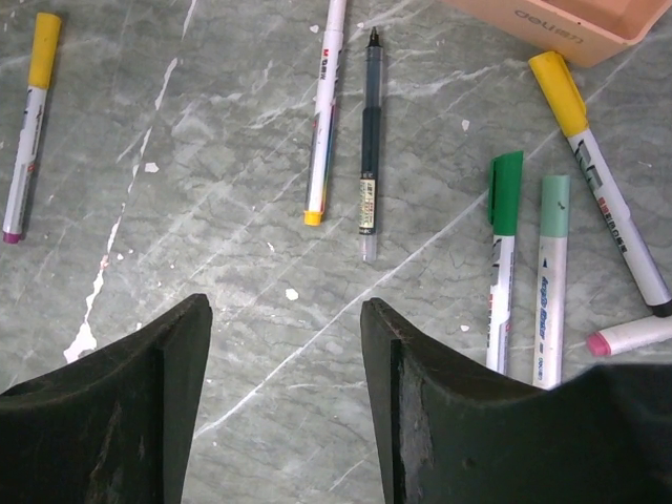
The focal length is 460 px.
<question>Camera distance of point <376, 43>?</question>
<answer>That's 22.9 cm.</answer>
<question>I need to know: is point <419, 171> over 10 cm from the camera? (yes/no)</question>
<answer>Yes</answer>
<question>How far off is point <118, 390> from whoever took this picture?</question>
<answer>It's roughly 7.6 cm from the lens.</answer>
<question>What is the distance between the camera and point <588, 185>?</question>
<answer>Roughly 23.5 cm.</answer>
<question>In terms of distance to the camera, which is greater: point <348, 364> or point <519, 100>?</question>
<answer>Point <348, 364>, I'd say.</answer>
